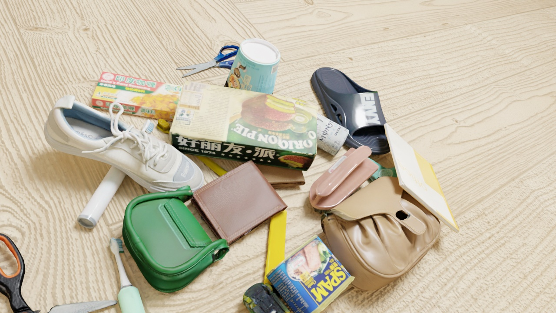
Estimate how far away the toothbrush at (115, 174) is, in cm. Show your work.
Edge pixels: (151, 121), (83, 227)
Physical size across the view ≈ 19.8 cm
Size in pixels = sqrt((151 - 83)^2 + (227 - 121)^2) = 126 px
Focal length ≈ 400 px
Distance from the camera = focal length * physical size / size in pixels = 400 * 19.8 / 126 = 62.9 cm
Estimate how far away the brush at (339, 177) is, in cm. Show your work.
Edge pixels: (312, 207), (371, 152)
Physical size across the view ≈ 14.0 cm
Size in pixels = sqrt((371 - 312)^2 + (207 - 152)^2) = 81 px
Distance from the camera = focal length * physical size / size in pixels = 400 * 14.0 / 81 = 69.1 cm
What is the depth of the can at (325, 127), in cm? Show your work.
Edge pixels: (287, 98), (345, 140)
Physical size across the view ≈ 14.0 cm
Size in pixels = sqrt((345 - 287)^2 + (140 - 98)^2) = 72 px
Distance from the camera = focal length * physical size / size in pixels = 400 * 14.0 / 72 = 77.8 cm
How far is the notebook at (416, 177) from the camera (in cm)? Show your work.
Edge pixels: (385, 124), (457, 231)
Physical size across the view ≈ 23.9 cm
Size in pixels = sqrt((457 - 385)^2 + (231 - 124)^2) = 129 px
Distance from the camera = focal length * physical size / size in pixels = 400 * 23.9 / 129 = 74.1 cm
